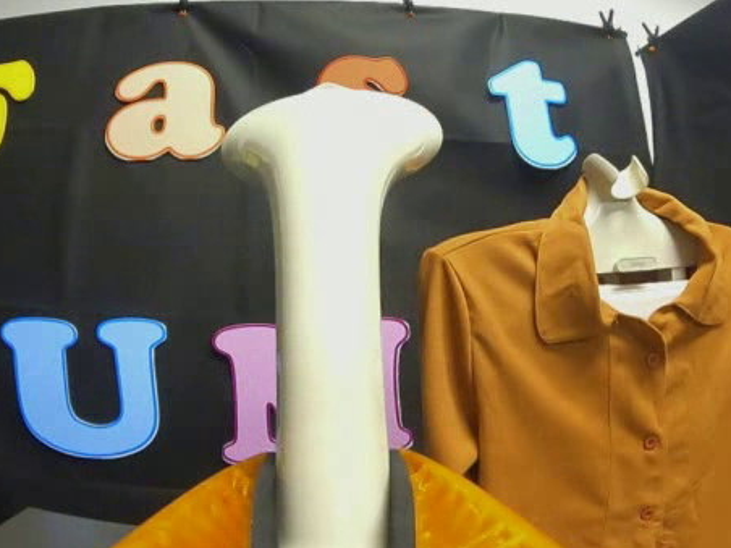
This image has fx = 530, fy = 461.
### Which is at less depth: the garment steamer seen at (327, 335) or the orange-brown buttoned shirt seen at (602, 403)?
garment steamer

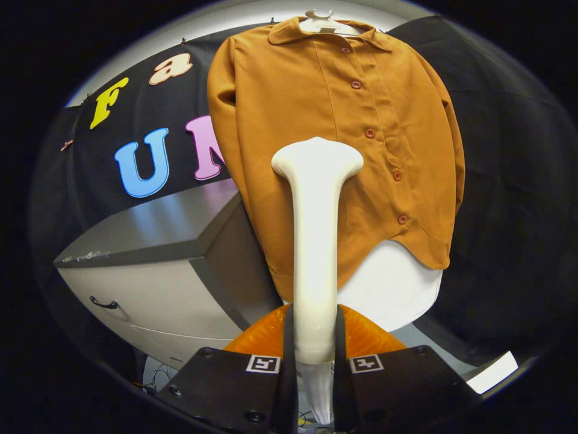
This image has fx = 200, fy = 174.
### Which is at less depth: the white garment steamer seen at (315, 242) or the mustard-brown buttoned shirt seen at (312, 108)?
white garment steamer

